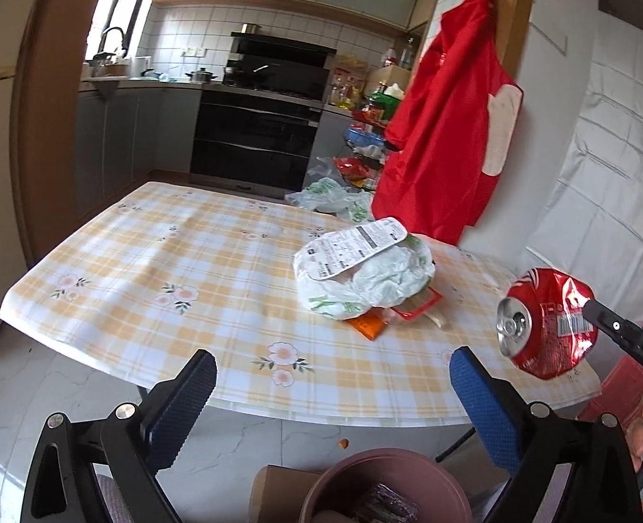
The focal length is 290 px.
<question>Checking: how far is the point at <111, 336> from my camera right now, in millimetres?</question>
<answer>289 millimetres.</answer>
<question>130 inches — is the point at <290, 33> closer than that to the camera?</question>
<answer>Yes.</answer>
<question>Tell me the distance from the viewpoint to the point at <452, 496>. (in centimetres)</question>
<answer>30.6 centimetres.</answer>
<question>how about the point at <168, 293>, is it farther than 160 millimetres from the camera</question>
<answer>Yes.</answer>
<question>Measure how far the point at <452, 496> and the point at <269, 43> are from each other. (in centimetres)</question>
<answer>279.0 centimetres.</answer>
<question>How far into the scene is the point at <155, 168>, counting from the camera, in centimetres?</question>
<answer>196.4 centimetres.</answer>
